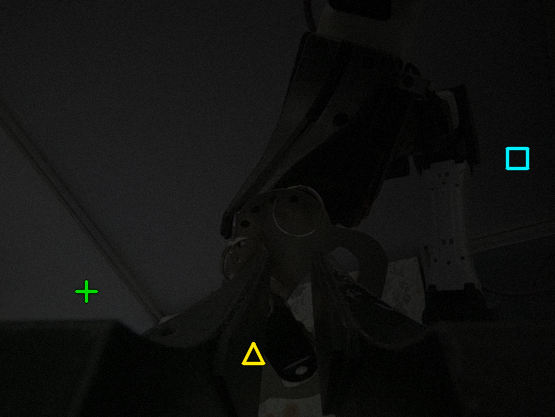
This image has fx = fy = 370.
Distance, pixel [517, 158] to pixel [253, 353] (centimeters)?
73.0 cm
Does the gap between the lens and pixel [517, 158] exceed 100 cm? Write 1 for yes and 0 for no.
0
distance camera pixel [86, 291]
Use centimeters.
89.3 cm
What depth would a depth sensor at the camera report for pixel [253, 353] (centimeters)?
10.0 cm
